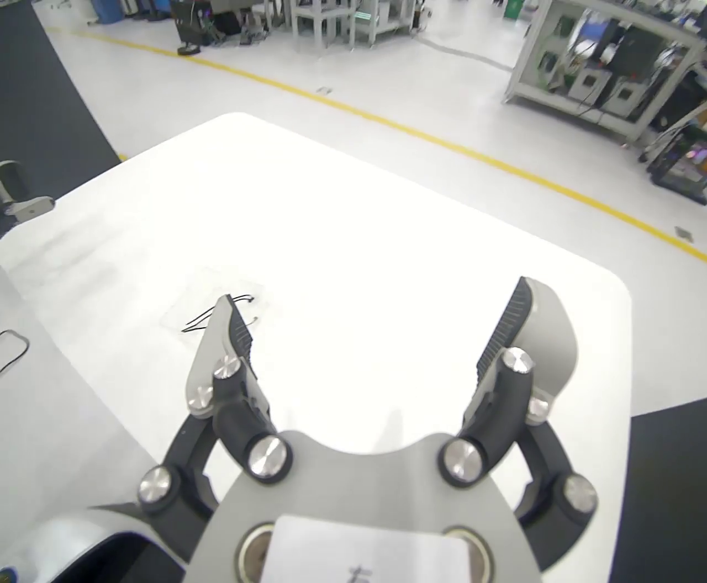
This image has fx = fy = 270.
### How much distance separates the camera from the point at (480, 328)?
Looks like 38.3 cm.

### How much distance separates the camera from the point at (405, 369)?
Looks like 33.8 cm.

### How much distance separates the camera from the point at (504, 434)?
Looks like 6.6 cm.

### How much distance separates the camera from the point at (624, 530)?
Looks like 26.0 cm.

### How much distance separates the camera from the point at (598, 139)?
Looks like 227.9 cm.

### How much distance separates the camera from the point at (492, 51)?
Looks like 353.0 cm.

